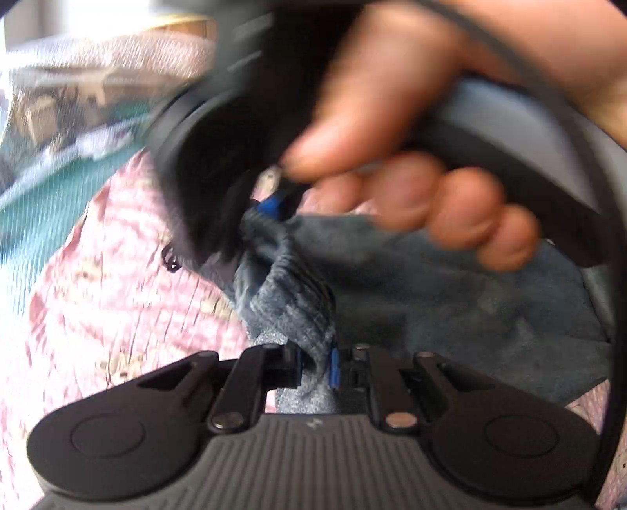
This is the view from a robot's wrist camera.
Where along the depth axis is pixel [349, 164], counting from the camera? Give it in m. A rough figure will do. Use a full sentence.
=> Pixel [349, 164] sits 0.07 m from the camera.
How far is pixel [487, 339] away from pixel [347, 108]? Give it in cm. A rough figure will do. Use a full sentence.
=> The real-world distance between pixel [487, 339] and pixel [347, 108] is approximately 27 cm.
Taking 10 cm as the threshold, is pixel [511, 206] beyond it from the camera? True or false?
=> false
